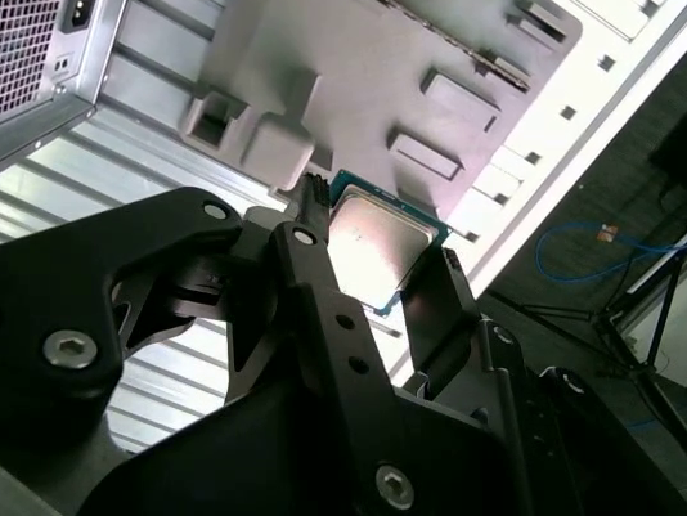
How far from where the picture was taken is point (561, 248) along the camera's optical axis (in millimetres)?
1400

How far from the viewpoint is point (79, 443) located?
6.4cm

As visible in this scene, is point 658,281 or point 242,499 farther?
point 658,281

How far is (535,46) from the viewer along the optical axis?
1.146 ft

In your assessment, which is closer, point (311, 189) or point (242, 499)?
point (242, 499)

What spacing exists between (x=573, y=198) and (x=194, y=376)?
113.6 centimetres

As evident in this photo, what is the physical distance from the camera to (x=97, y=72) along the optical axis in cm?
35.9

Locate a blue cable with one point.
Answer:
[540, 267]

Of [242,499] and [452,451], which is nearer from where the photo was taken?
[242,499]

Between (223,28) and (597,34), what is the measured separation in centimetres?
25.6

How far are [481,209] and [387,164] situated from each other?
90 millimetres

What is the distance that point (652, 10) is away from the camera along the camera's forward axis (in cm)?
34.4

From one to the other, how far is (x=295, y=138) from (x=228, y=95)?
152mm

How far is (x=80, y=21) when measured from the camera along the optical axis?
31.7cm

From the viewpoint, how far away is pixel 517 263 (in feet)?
4.68

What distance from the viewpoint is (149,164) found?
0.40 m

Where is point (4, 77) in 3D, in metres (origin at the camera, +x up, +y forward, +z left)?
(0.096, 0.269, 0.181)

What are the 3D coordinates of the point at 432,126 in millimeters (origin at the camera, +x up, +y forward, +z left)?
(96, 377, -66)
